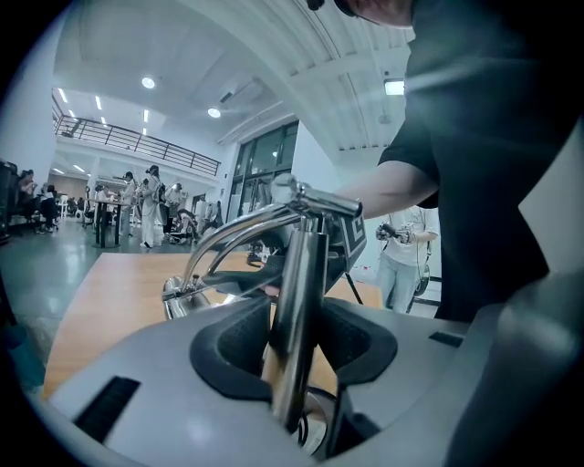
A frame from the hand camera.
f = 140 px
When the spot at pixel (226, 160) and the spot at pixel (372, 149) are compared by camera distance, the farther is the spot at pixel (226, 160).
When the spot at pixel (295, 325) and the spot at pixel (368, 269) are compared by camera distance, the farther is the spot at pixel (368, 269).
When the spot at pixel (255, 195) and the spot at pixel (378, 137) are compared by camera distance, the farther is the spot at pixel (255, 195).
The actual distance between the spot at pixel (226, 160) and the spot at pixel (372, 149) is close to 5.37 metres.
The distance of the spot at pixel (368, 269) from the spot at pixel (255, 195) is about 3.92 metres.
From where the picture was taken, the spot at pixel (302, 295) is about 0.09 metres away.
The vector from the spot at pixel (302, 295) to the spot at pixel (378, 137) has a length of 3.11 metres.
